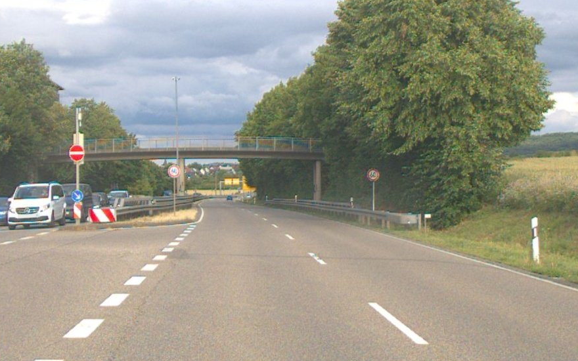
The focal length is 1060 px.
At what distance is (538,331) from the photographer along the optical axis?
39.6 ft

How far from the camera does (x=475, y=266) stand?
875 inches

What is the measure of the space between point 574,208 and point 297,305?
21.6 meters

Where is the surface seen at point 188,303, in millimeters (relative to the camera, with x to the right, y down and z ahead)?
(-1368, 1605, 14479)

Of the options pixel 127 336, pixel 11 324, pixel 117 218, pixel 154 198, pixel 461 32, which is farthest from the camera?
pixel 154 198

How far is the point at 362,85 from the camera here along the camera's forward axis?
46.4 metres

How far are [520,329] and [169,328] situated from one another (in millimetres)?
3995

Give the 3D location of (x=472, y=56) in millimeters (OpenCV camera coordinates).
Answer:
(7607, -4918, 44218)

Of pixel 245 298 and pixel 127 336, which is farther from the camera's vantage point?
pixel 245 298

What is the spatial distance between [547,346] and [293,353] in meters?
2.69

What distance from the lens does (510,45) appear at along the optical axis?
47.0 meters

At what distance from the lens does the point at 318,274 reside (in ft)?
65.3

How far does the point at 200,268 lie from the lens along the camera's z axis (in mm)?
20830

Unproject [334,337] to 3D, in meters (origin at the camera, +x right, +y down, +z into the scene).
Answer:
(0.48, 1.57, 11.17)

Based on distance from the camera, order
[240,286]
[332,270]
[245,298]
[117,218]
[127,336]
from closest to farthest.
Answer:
1. [127,336]
2. [245,298]
3. [240,286]
4. [332,270]
5. [117,218]

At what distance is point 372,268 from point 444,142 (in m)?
25.9

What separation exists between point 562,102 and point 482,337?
36.2 meters

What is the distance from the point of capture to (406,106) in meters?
45.7

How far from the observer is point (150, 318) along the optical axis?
42.3ft

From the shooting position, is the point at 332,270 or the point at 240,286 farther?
the point at 332,270

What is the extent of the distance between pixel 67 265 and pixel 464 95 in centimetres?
2594

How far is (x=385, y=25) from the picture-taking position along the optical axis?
46427 mm

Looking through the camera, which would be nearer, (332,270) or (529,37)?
(332,270)
